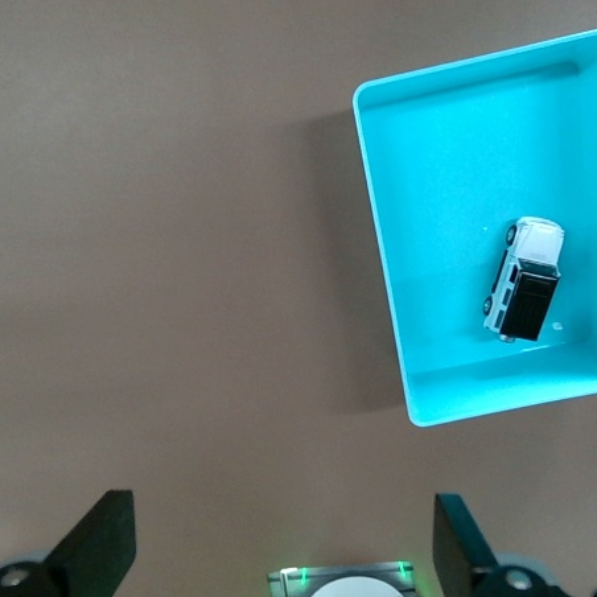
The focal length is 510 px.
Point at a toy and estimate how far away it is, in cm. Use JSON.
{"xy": [518, 303], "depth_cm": 51.9}
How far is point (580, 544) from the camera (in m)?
0.669
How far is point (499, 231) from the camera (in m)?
0.548
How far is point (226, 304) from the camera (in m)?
0.567
